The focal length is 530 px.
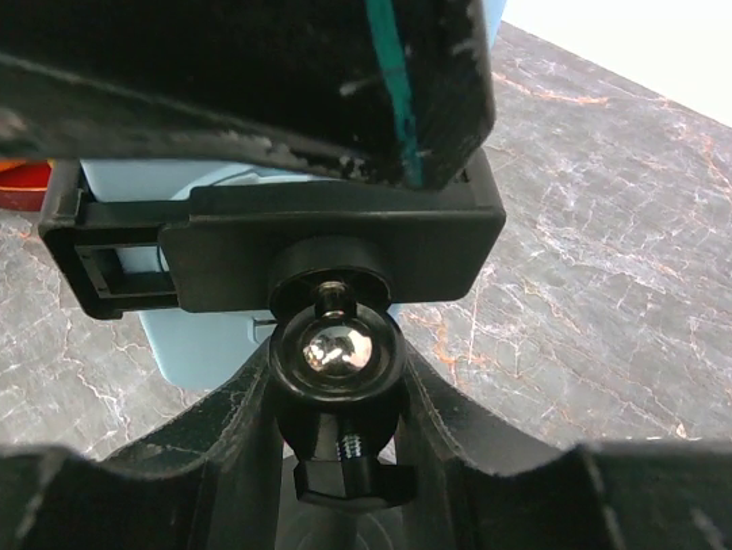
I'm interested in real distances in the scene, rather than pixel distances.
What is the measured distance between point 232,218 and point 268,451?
0.152ft

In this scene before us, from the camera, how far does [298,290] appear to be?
0.353 feet

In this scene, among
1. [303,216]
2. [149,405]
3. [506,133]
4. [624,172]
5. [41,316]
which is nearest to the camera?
[303,216]

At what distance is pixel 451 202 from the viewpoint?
0.110 m

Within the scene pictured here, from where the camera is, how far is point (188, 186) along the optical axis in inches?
4.12

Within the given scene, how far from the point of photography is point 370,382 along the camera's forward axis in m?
0.099

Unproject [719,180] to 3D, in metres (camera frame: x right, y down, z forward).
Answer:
(0.294, -0.078, 0.448)

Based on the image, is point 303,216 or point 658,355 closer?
point 303,216

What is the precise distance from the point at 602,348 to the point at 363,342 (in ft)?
0.862

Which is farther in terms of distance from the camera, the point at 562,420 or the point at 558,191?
the point at 558,191

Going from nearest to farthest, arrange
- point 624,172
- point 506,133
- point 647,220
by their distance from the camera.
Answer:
1. point 647,220
2. point 624,172
3. point 506,133

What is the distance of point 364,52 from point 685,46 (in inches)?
24.71

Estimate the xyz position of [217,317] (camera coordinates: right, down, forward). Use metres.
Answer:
(-0.039, 0.011, 0.137)

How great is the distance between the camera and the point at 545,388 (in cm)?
30.1

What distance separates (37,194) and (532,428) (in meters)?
0.354

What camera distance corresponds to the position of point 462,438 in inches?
3.10

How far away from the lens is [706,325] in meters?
0.339

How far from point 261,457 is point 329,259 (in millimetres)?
44

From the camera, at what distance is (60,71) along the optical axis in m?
0.039

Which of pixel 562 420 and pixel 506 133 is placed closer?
pixel 562 420

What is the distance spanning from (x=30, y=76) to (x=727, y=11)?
0.633 m

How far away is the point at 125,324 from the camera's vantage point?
1.031 feet

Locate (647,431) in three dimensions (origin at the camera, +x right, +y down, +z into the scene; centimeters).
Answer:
(15.1, 8.4, 28.6)
